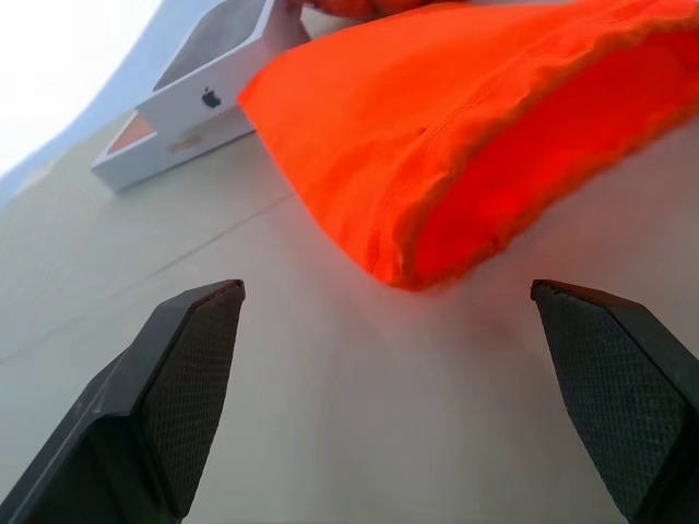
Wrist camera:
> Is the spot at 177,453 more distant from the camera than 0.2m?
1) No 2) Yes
1
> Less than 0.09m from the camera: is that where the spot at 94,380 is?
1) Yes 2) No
1
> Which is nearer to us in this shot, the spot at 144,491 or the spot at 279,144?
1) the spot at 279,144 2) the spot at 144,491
2
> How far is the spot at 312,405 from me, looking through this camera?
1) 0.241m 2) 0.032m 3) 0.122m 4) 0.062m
3
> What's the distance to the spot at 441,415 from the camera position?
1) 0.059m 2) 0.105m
2
